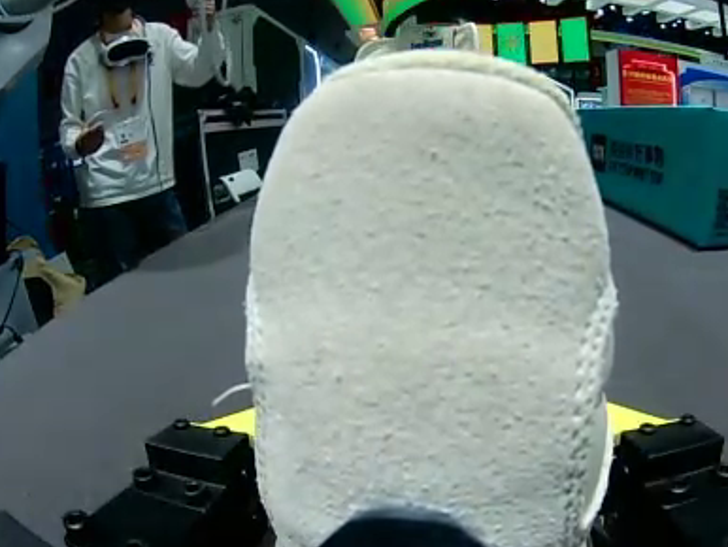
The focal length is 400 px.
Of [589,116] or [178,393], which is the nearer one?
[178,393]

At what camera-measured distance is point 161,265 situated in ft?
1.390

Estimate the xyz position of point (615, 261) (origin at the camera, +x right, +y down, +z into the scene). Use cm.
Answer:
(21.2, -0.9, 29.2)

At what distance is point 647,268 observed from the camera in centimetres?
26.7

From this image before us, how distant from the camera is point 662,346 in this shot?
6.68 inches

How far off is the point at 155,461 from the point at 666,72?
808.6cm

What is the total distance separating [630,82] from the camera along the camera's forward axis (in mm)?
5286

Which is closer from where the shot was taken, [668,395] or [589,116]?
[668,395]

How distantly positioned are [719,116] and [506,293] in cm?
37.9

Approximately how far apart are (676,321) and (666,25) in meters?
8.567

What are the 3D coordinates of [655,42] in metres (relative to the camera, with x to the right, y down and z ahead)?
(5.229, -4.371, 5.036)

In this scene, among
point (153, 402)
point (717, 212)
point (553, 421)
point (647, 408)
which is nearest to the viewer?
point (553, 421)

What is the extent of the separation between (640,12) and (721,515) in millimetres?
8612

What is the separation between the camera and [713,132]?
0.241m

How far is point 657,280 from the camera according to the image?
0.244 meters

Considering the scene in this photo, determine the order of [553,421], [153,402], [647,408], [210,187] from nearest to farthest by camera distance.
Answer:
[553,421], [647,408], [153,402], [210,187]

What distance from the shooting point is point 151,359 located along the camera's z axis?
0.227m

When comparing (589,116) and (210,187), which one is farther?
(210,187)

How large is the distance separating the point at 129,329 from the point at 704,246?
0.511 m

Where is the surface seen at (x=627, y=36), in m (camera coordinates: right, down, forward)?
(4.685, -4.453, 5.257)

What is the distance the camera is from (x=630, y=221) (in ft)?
1.288

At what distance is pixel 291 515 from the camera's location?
54mm

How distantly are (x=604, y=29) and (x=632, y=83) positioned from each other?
1276mm
